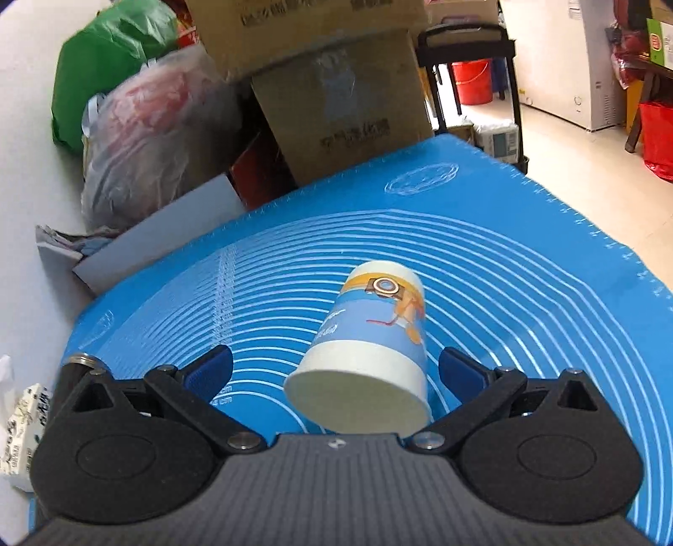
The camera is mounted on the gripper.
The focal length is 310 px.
What depth would a depth sensor at the camera report for the spot at [432, 212]? Roughly is fine.
11 inches.
Camera-to-spot at [184, 330] range? Roughly is fine.
11 inches.
Am I right that the spot at [530, 298] is closer to the camera than the spot at [494, 243], or not?
Yes.
The spot at [431, 171] and the spot at [492, 266]: which one is nearer to the camera?
The spot at [492, 266].
Can you tell how far the spot at [470, 191] is from the camera? Roughly is fine.
11 inches.
What distance separates the spot at [432, 212] from the spot at [431, 171]? Roughly is fine.
3 inches.
Estimate the true distance between the spot at [470, 191] and the spot at [184, 330]. Roughly is fine.
12 inches.
